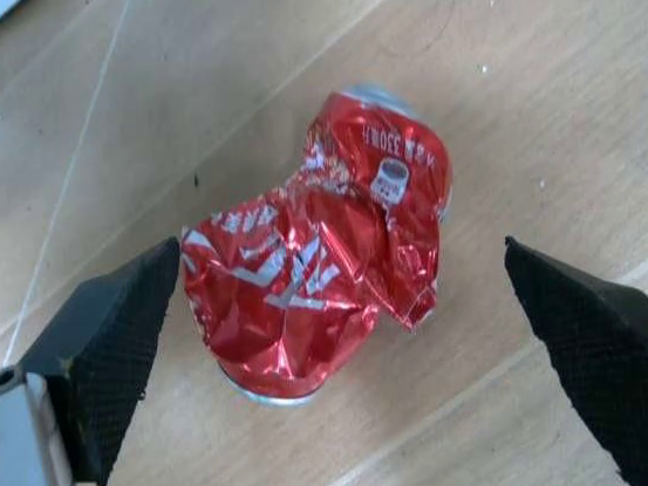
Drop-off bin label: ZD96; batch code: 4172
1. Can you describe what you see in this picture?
A crushed red drink can lies on a light brown, wood-look surface, with my dark gripper fingers at the left and right edges.
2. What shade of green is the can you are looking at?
The can isn't green; it is red with white or silver markings.
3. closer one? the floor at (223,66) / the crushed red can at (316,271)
The nearer one is the crushed red can.
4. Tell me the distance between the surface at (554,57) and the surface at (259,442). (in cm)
About 18.2 centimetres, straight-line.
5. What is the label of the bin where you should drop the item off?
ZD96
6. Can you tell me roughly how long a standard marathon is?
About 42 kilometres.
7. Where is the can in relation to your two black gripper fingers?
The can is between the two black gripper fingers.
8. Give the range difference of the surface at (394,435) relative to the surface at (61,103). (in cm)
Approximately -10.0 centimetres.
